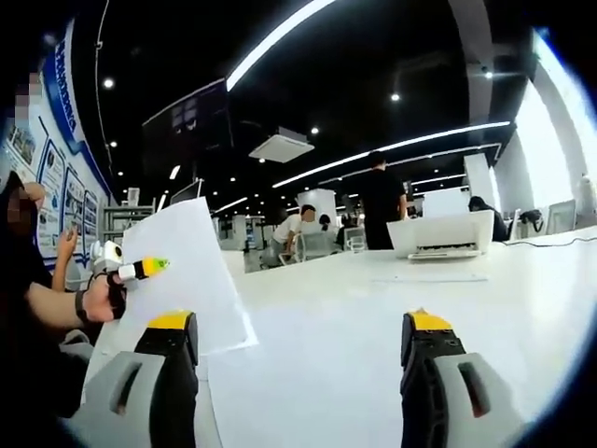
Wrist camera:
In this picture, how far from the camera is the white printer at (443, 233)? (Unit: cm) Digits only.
55.8
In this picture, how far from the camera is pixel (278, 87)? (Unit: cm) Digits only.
214.7
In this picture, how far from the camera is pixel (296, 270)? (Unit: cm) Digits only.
72.6
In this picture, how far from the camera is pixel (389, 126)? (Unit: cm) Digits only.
305.6
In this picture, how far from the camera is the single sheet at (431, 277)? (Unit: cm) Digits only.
36.8
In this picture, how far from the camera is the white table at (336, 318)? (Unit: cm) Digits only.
26.5
